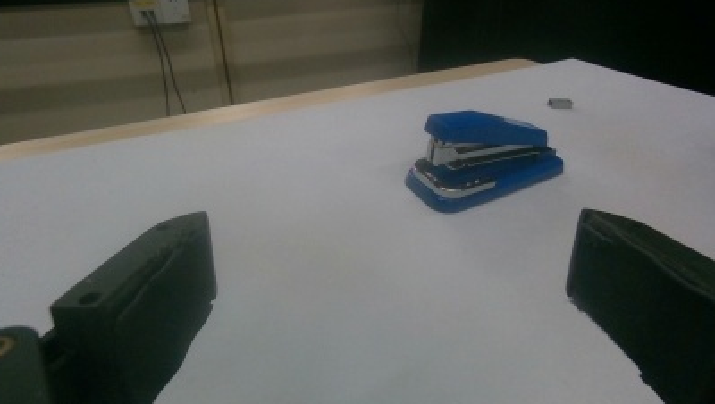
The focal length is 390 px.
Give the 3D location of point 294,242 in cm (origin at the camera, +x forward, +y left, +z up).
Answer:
(25.4, 4.2, -2.6)

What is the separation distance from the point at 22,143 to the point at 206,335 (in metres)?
0.380

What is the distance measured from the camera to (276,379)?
6.95 inches

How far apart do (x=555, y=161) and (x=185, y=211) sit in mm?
297

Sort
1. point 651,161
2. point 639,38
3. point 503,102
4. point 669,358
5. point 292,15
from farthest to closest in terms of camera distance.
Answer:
point 292,15, point 639,38, point 503,102, point 651,161, point 669,358

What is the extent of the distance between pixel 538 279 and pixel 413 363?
9.8 cm

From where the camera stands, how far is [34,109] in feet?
3.795

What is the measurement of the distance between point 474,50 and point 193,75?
0.987 metres

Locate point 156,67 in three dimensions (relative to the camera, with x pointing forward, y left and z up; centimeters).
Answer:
(128.6, 67.5, 45.3)

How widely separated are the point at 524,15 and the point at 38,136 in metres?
1.509

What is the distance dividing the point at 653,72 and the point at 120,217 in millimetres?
980

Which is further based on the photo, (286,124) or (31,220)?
(286,124)

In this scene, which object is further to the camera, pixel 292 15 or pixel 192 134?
pixel 292 15

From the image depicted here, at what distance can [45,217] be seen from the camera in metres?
0.270

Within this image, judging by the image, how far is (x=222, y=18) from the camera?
4.424 ft

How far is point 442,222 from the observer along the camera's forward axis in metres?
0.274

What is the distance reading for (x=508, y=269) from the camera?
0.779 feet

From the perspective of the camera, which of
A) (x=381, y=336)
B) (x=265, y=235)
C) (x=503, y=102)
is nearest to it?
(x=381, y=336)

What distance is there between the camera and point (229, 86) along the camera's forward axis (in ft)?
4.844

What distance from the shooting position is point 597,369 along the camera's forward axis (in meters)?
0.185

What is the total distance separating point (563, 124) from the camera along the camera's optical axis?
41.5 centimetres

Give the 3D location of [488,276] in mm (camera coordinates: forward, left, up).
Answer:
(233, -78, -44)

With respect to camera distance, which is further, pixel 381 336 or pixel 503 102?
pixel 503 102
